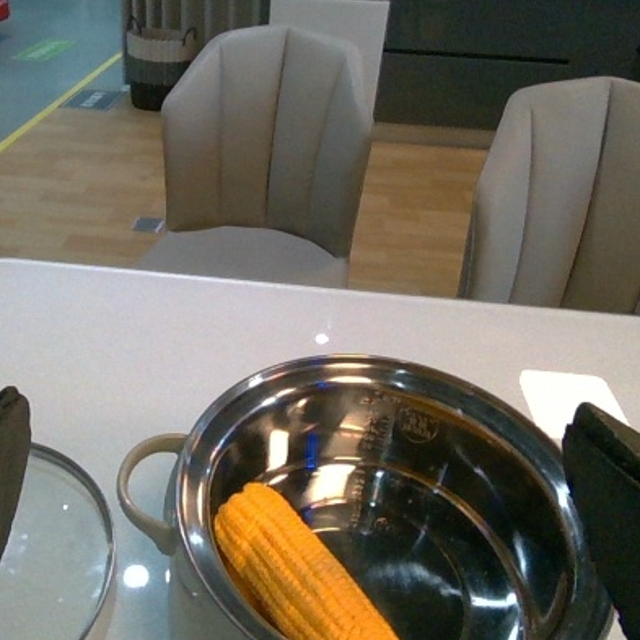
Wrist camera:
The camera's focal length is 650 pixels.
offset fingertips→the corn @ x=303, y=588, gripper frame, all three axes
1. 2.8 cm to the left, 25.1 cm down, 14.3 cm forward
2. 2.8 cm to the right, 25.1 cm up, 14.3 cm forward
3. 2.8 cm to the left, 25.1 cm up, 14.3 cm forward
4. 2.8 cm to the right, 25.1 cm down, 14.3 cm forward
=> 4
